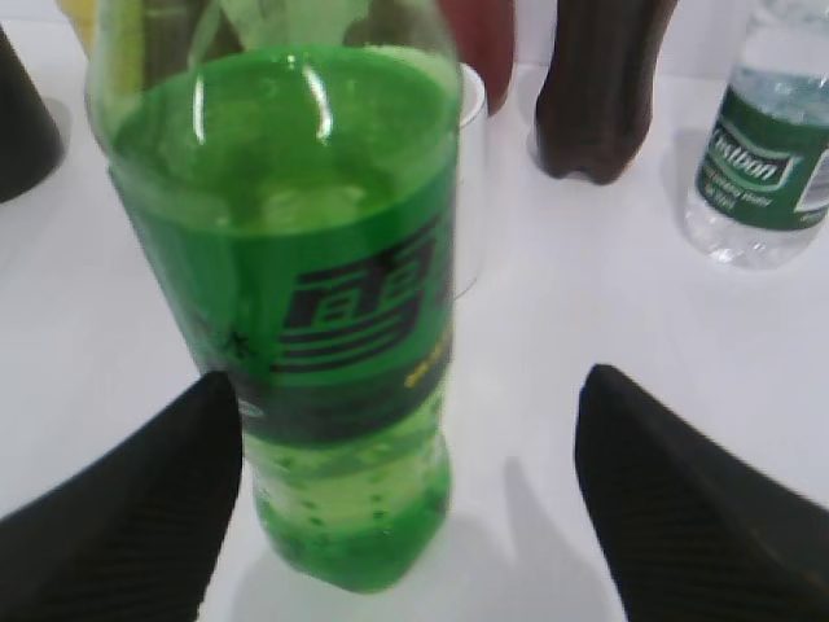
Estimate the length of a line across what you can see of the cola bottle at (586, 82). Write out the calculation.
Physical size ~ 4.5 cm
Opposite edges: (548, 74), (650, 96)
Size in the image = sqrt((650 - 548)**2 + (96 - 74)**2) = 104 px
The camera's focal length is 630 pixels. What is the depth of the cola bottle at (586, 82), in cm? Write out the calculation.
Distance from the camera = focal length * physical size / size in the image = 630 * 4.5 / 104 = 27.3 cm
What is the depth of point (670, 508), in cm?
8.5
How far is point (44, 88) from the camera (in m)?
0.35
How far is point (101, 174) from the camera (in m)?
0.30
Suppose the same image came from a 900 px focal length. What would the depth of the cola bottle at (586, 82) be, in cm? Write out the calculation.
Distance from the camera = focal length * physical size / size in the image = 900 * 4.5 / 104 = 38.9 cm
